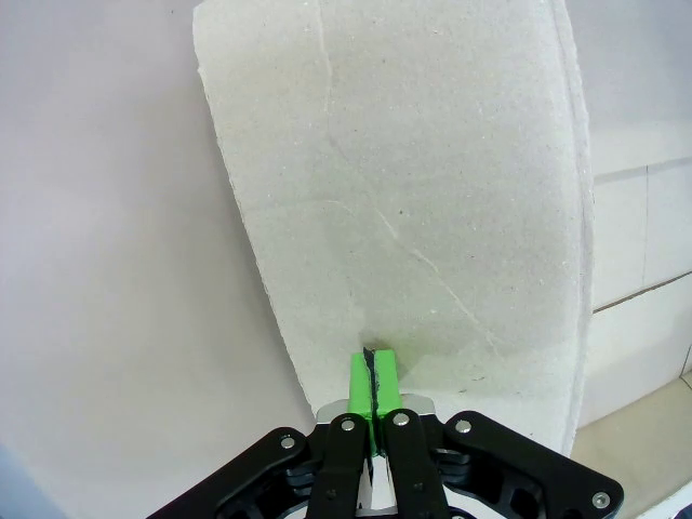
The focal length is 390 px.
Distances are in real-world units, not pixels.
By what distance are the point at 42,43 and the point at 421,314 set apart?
24.7 centimetres

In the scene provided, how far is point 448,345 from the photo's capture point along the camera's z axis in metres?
0.147

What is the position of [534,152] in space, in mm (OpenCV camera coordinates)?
(62, -36, 114)

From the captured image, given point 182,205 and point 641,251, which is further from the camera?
point 641,251

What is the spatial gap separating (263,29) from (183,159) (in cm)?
9.1

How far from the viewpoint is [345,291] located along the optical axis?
148mm

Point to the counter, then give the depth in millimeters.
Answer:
[109, 271], 200 millimeters

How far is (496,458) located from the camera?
0.084 m

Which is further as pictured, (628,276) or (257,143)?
(628,276)

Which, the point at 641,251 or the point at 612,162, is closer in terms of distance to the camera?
the point at 612,162

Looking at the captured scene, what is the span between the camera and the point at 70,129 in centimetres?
16.9

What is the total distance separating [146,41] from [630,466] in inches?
17.24

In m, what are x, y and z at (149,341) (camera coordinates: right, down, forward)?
(-0.119, 0.048, 0.218)

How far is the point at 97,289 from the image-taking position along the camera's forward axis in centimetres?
20.4

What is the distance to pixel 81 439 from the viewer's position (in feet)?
0.821

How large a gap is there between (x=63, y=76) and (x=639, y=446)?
0.488 metres

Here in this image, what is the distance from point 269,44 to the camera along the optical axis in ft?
0.376

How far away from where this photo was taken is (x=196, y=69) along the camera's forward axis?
16.6 centimetres
